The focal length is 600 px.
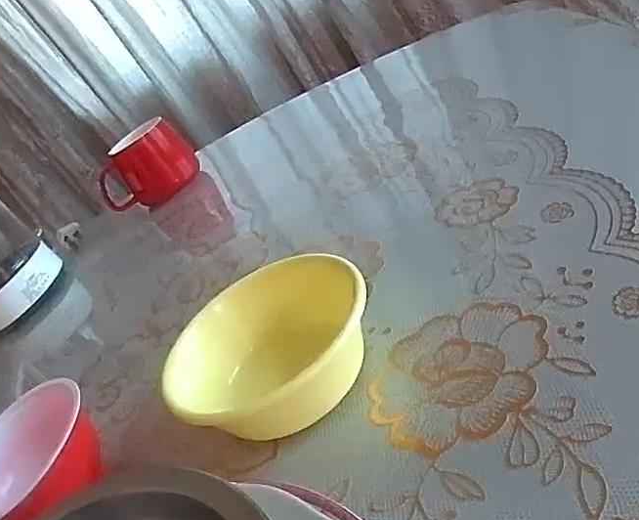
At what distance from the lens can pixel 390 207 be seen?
0.430 m

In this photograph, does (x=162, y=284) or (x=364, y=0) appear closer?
(x=162, y=284)

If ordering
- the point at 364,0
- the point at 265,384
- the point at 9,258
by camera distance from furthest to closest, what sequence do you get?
the point at 364,0, the point at 9,258, the point at 265,384

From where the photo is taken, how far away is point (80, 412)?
310mm

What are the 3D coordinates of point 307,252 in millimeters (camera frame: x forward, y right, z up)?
(435, -9, 5)

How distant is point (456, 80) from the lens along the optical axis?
589 mm

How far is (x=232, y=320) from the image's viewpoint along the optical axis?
34.3 centimetres

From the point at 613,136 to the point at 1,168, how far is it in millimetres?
1909

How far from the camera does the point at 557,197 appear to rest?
1.146 feet

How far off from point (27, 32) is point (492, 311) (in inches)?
71.59

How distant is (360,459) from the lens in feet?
0.832

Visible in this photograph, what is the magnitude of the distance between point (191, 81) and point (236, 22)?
230 mm

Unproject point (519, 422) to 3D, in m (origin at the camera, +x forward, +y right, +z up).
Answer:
(0.231, 0.083, -0.063)

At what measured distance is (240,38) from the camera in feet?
5.709

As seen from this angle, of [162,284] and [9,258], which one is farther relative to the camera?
[9,258]

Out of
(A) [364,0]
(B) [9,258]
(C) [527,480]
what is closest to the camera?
(C) [527,480]

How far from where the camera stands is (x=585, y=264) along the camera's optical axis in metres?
0.291

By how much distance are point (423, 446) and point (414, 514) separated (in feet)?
0.110

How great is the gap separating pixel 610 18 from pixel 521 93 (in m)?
1.221

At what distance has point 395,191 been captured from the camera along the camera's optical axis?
44.9cm

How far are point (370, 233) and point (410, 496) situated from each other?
0.718 feet

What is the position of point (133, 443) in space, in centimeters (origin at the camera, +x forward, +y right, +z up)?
(34.9, -11.7, -11.1)

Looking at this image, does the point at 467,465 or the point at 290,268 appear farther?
the point at 290,268
